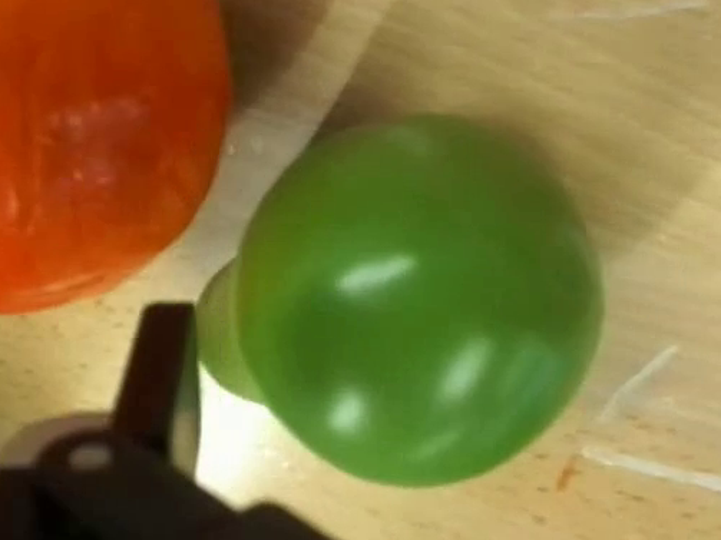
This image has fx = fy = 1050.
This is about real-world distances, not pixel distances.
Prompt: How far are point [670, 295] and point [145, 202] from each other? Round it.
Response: 10cm

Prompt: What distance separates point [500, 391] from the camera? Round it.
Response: Approximately 17cm.

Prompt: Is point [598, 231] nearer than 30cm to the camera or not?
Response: Yes

